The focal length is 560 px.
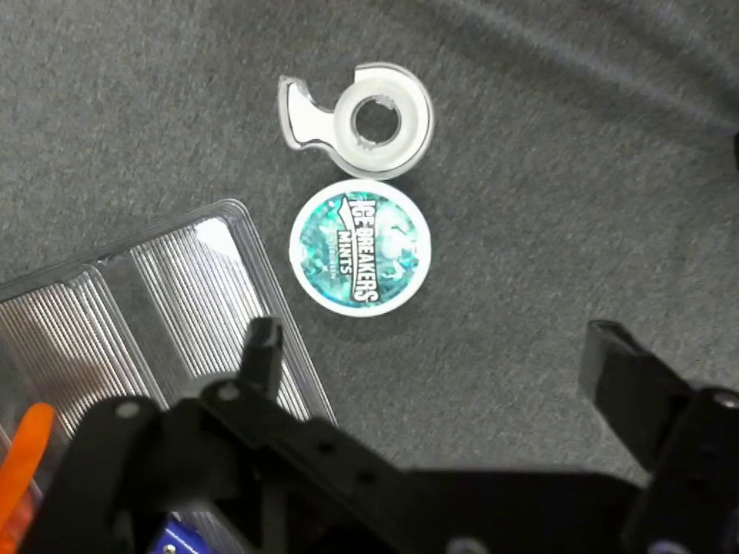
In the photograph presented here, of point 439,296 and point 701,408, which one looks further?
point 439,296

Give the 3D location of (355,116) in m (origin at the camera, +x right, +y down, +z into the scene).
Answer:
(-0.008, -0.085, 0.301)

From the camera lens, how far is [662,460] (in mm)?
93

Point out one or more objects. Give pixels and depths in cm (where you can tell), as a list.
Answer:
- clear cello tape (345,127)
- mint tin (361,247): 30.8 cm

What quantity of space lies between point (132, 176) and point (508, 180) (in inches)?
8.39

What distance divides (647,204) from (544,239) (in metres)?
0.06

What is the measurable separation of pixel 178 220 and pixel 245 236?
0.134 ft

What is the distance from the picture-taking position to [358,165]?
1.010 ft

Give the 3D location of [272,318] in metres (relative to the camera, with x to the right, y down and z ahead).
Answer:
(-0.026, 0.011, 0.149)

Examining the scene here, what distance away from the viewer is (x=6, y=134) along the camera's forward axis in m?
0.32

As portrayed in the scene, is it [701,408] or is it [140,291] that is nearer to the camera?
[701,408]

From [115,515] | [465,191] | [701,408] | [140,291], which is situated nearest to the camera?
[115,515]

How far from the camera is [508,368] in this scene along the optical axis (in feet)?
1.14

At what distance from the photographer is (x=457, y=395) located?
0.36 metres

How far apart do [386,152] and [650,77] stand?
13.4 cm

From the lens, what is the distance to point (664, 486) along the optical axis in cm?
8.5

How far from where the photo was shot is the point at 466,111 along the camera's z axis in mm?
301

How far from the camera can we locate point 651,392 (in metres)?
0.13
